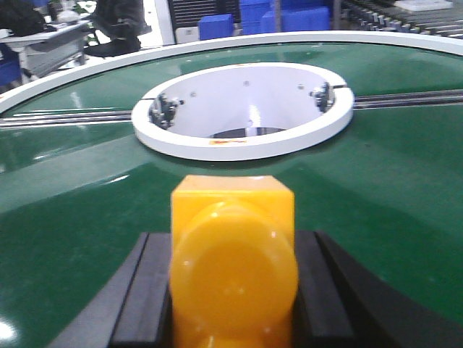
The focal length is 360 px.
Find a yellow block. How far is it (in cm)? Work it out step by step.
Location: (234, 267)
Endpoints: (171, 261), (295, 261)
Size in pixels = 295 - 171 = 124 px
Real size ≈ 3.1 cm
Depth = focal length × real size / size in pixels = 360 × 3.1 / 124 = 9.0 cm
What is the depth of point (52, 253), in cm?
54.0
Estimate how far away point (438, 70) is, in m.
1.111
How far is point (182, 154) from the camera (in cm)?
74.7
